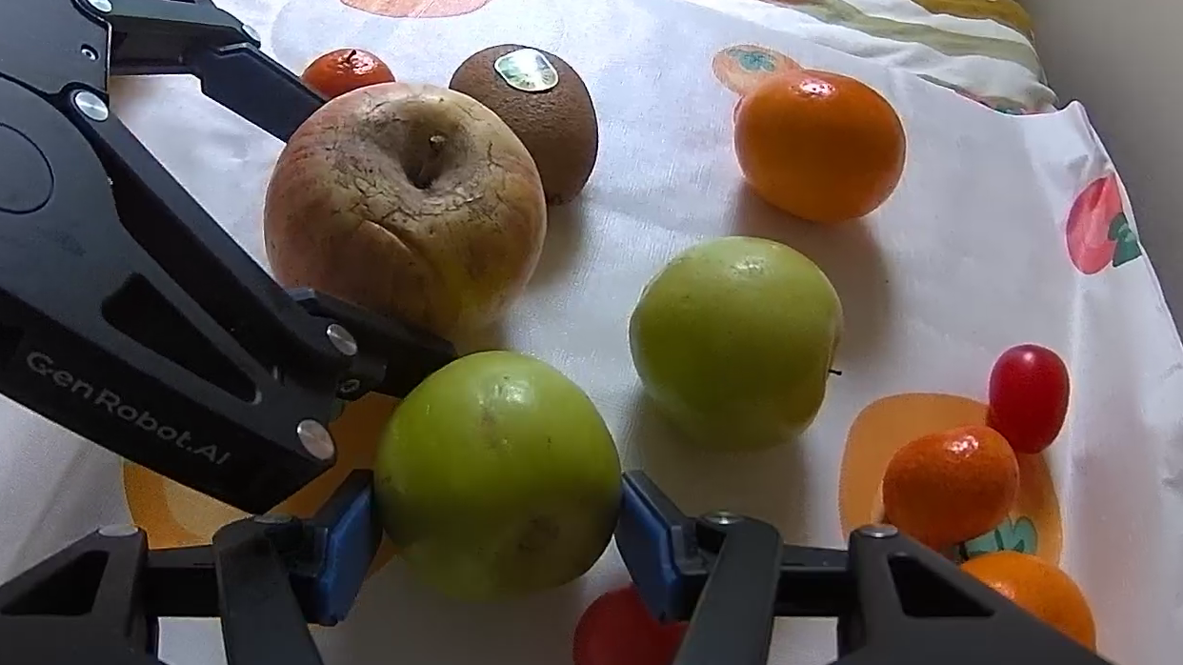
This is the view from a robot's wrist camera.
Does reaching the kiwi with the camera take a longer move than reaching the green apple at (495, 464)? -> yes
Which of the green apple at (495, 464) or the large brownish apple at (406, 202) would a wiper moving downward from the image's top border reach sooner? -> the large brownish apple
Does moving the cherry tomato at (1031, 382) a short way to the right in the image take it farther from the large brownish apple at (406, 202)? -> yes
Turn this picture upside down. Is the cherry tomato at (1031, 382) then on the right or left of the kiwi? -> left
